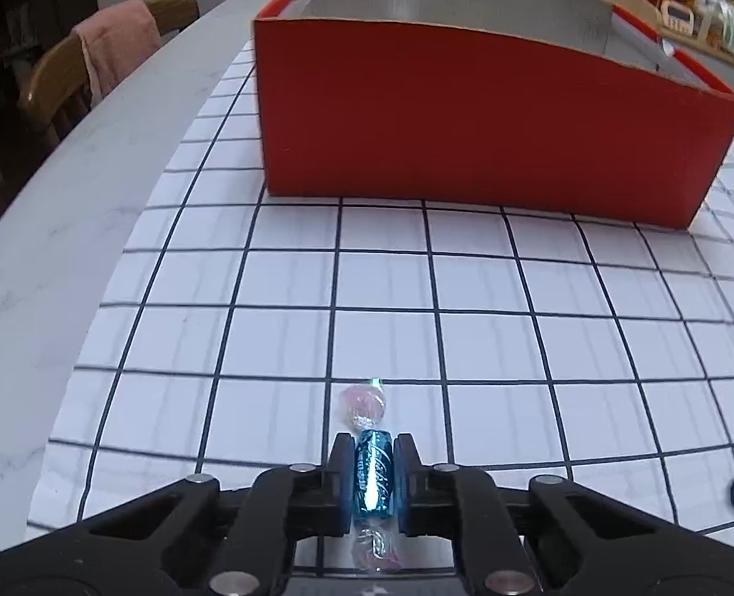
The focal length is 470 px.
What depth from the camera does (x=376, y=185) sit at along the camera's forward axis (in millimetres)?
262

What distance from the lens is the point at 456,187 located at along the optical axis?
260mm

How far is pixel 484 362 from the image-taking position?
0.196 meters

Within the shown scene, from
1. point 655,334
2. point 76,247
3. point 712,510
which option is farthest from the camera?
point 76,247

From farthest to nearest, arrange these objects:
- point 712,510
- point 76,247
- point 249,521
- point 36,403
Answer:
point 76,247 > point 36,403 > point 712,510 > point 249,521

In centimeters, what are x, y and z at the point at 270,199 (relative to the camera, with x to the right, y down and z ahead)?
(-5.6, -5.8, 26.7)

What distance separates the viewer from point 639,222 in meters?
0.271

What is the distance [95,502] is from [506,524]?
0.154 m

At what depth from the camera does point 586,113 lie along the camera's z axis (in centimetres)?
21.1

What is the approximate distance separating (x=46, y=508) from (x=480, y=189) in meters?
0.269

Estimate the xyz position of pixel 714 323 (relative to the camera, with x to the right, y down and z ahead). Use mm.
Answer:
(200, 11, 216)

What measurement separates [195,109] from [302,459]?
314 millimetres

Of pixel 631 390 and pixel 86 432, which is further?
pixel 631 390

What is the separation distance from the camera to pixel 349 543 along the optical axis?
14.2 centimetres

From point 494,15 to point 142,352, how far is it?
0.384 metres

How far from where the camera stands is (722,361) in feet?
0.651

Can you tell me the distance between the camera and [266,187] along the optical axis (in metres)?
0.265

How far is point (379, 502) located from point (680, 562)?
84 millimetres

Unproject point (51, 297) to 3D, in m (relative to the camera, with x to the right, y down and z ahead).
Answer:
(-0.173, -0.004, 0.217)

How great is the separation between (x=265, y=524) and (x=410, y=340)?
0.448 feet

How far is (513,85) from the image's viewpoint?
204 mm

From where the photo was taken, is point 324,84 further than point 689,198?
No

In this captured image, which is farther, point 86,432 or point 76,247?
point 76,247
